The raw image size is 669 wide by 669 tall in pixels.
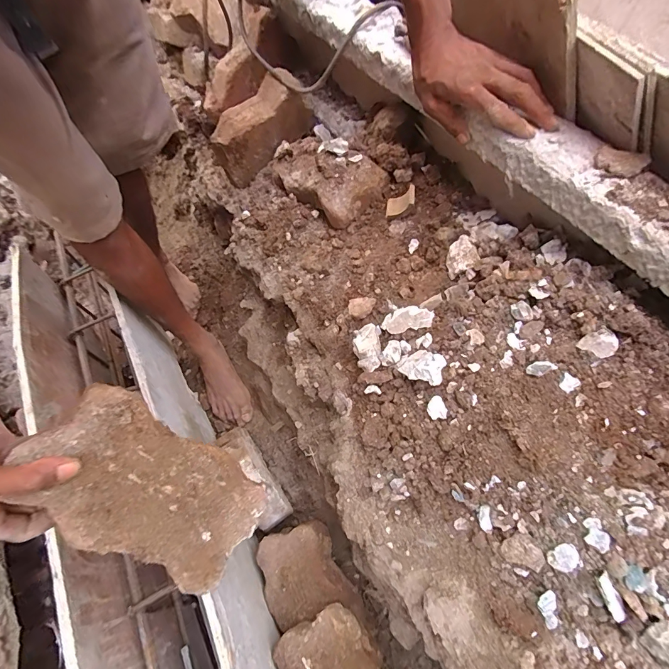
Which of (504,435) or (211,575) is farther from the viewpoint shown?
(504,435)

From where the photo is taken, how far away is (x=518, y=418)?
0.39 meters

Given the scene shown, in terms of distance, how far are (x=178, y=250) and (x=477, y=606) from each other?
106.2cm

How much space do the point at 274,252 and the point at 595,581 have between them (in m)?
0.61

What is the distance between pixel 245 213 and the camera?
718mm

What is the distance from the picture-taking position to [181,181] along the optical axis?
0.98 metres

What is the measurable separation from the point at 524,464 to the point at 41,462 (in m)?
0.43

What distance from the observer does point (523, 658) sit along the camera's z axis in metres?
0.33

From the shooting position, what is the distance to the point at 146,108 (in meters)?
0.61

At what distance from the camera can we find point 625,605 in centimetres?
29.7

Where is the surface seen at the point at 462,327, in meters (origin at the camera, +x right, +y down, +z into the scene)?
(0.165, -0.007, 0.460)

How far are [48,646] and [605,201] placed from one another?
0.91 meters

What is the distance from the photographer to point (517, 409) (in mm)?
388

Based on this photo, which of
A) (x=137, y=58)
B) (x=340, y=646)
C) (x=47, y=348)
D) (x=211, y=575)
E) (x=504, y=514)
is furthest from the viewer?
(x=47, y=348)

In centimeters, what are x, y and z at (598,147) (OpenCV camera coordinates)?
(27.6, -19.3, 37.9)

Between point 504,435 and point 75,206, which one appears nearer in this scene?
point 504,435

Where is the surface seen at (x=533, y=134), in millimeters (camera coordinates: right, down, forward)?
(221, -220, 405)

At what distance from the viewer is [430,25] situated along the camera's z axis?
1.350ft

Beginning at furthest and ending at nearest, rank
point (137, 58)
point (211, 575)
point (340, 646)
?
point (137, 58), point (340, 646), point (211, 575)

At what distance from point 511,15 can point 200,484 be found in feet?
1.97

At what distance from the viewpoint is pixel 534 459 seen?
36.3 cm

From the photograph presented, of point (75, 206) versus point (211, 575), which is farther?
point (75, 206)

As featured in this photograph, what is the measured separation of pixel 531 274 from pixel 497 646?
39.6cm
